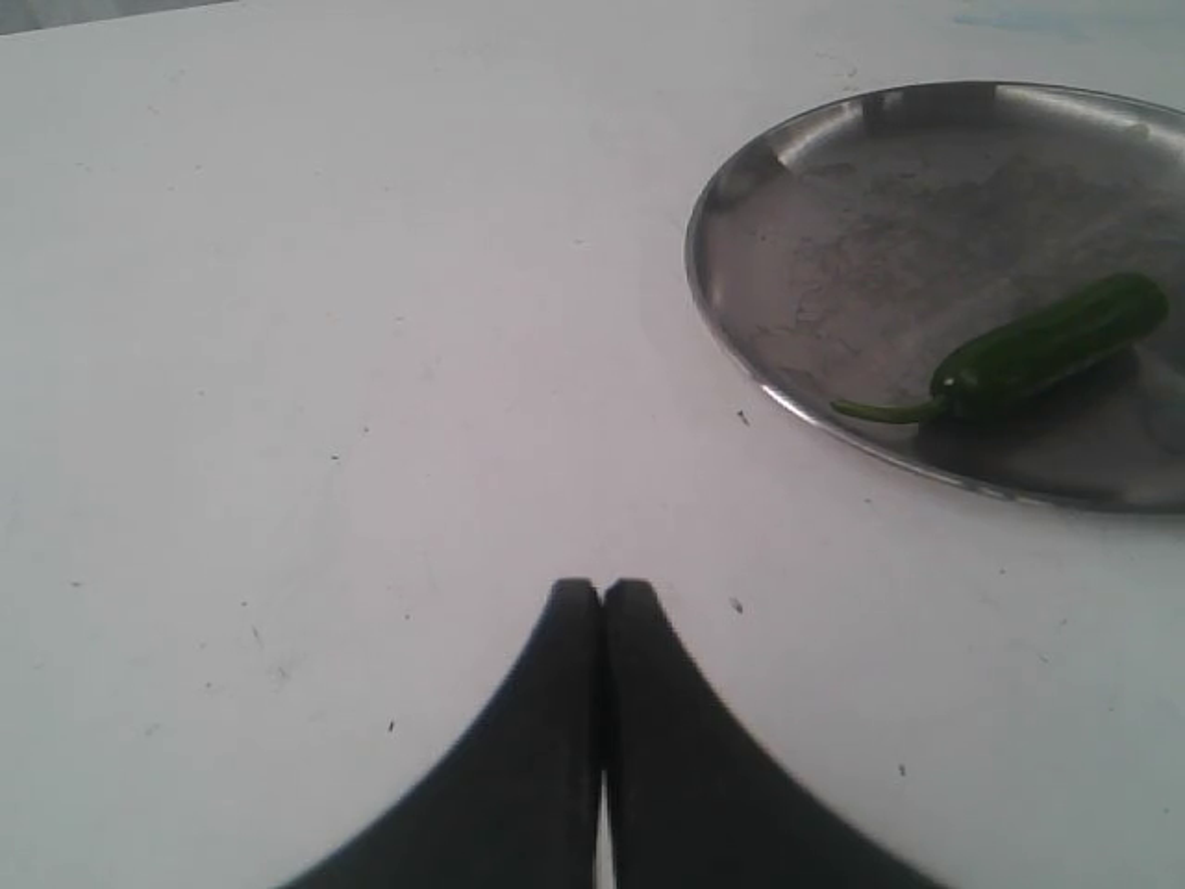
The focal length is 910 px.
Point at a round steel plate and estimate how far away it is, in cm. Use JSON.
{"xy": [815, 202], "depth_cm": 39.2}
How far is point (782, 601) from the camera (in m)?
0.255
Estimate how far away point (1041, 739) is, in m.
0.223
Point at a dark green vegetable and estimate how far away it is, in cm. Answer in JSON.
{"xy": [1037, 345], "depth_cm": 29.4}
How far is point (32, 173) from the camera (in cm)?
47.1
